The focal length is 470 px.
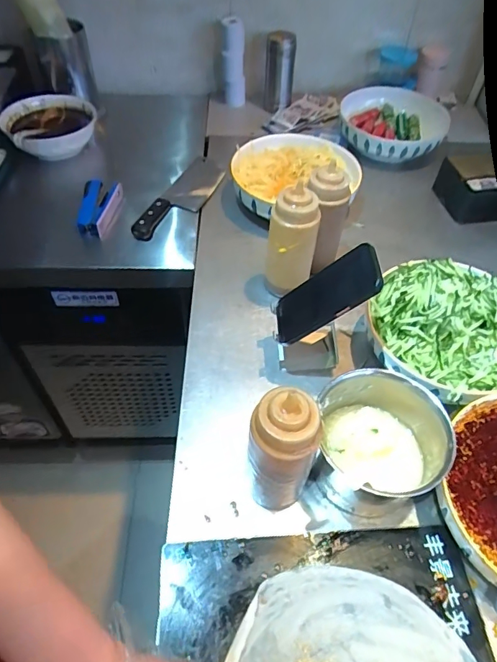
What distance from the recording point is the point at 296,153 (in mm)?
872

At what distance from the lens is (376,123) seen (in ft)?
3.338

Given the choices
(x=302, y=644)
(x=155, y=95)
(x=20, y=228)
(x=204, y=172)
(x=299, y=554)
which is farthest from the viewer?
(x=155, y=95)

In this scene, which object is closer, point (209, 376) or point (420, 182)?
point (209, 376)

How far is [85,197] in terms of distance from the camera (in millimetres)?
812

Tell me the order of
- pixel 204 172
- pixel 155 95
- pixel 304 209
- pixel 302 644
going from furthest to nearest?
pixel 155 95, pixel 204 172, pixel 304 209, pixel 302 644

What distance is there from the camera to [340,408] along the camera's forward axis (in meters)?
0.564

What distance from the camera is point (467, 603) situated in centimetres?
44.2

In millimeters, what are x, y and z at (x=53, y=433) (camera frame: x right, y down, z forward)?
(-497, 261, 1188)

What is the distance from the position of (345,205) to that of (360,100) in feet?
1.624

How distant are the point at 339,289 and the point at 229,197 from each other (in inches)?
15.94

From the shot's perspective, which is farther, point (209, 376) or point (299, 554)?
point (209, 376)

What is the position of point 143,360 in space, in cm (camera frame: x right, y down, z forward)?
(-21.5, 6.1, 95.5)

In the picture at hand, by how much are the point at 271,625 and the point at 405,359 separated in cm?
33.8

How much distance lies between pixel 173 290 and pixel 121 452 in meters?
0.781

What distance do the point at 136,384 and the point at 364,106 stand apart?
2.580 feet

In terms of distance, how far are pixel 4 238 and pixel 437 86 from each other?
99.4 cm

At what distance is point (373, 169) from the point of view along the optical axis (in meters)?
0.955

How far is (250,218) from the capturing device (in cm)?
81.4

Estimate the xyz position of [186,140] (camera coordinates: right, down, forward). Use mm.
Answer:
(-138, -421, 1026)

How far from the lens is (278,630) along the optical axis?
16.61 inches

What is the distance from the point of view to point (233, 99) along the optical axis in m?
1.113

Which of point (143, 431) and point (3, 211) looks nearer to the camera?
point (3, 211)
